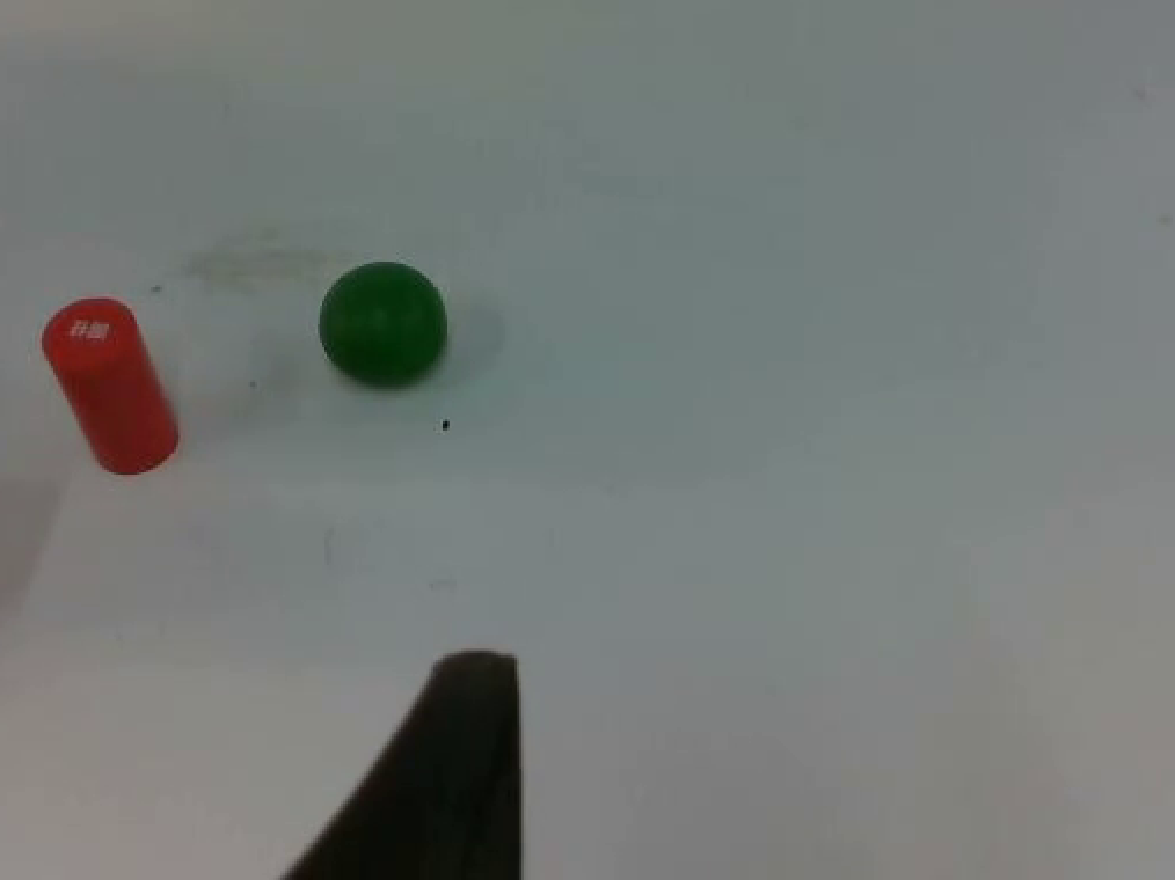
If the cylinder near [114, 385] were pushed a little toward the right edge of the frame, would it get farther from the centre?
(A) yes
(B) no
B
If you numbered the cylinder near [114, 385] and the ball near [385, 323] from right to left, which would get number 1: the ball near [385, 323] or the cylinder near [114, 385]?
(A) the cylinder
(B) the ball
B
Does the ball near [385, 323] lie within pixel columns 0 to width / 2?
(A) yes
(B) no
A
